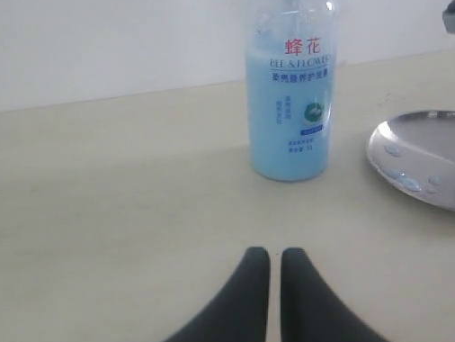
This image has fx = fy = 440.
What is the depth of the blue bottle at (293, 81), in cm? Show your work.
Real span: about 8.1 cm
Opposite edges: (246, 80), (333, 82)
Span in the image = sqrt((333 - 246)^2 + (82 - 80)^2) = 87 px
Depth = focal length * real span / span in the image = 440 * 8.1 / 87 = 41.0 cm
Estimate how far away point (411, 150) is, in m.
0.501
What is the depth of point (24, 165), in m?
0.491
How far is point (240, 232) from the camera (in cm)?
39.6
